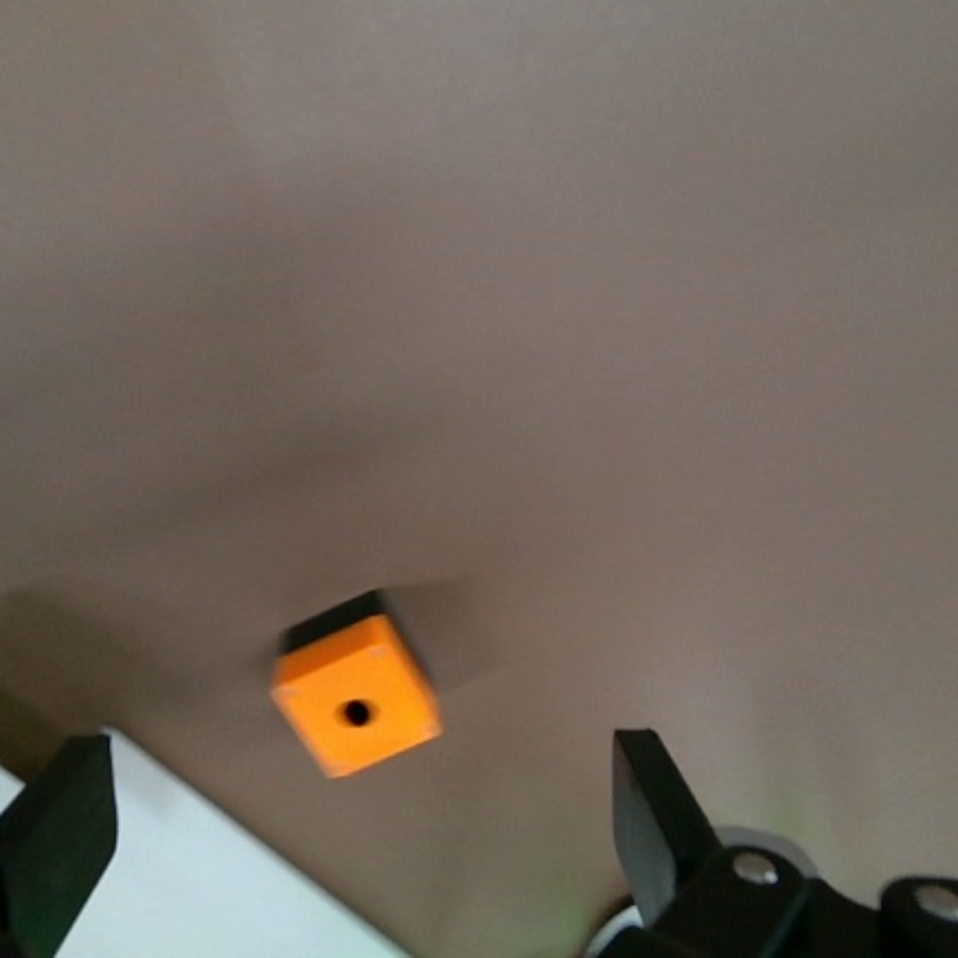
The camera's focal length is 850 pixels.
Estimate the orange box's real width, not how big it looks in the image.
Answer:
3.4 inches
